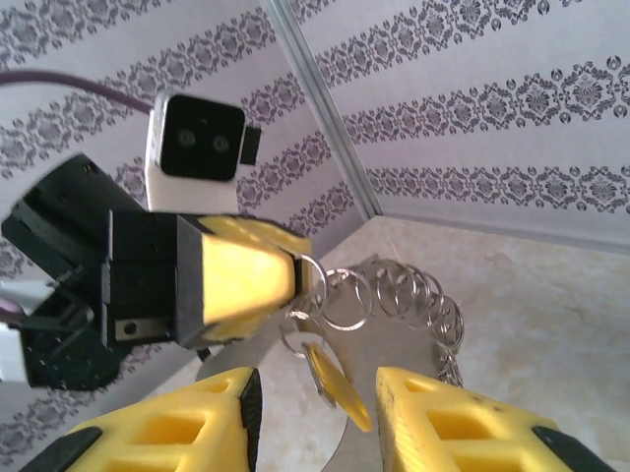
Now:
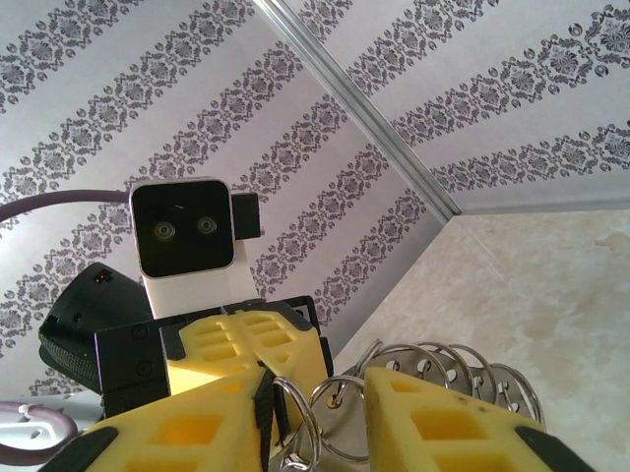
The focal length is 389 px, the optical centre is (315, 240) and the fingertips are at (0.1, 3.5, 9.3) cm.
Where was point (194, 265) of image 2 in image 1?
[202, 174]
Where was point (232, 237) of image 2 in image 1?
[238, 158]
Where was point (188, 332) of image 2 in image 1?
[207, 222]
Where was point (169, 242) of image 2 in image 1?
[187, 148]
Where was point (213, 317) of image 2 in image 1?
[219, 217]
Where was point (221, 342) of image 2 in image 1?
[240, 232]
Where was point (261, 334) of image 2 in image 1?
[268, 233]
